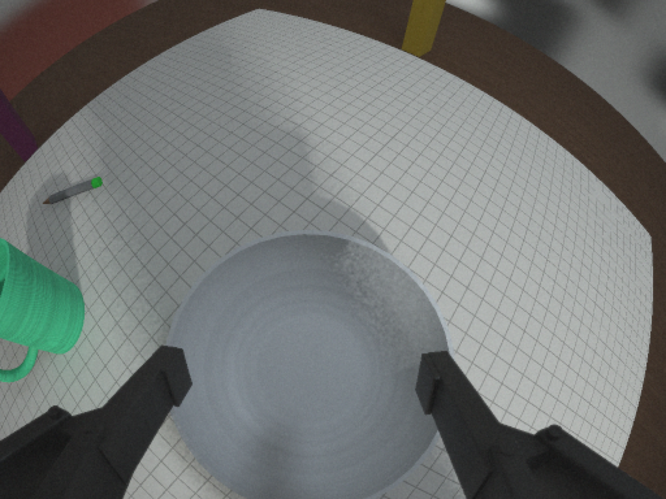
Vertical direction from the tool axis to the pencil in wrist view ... up
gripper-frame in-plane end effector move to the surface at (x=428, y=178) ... right by 4 in / up by 3 in
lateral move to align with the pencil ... left by 10 in
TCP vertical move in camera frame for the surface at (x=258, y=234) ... up
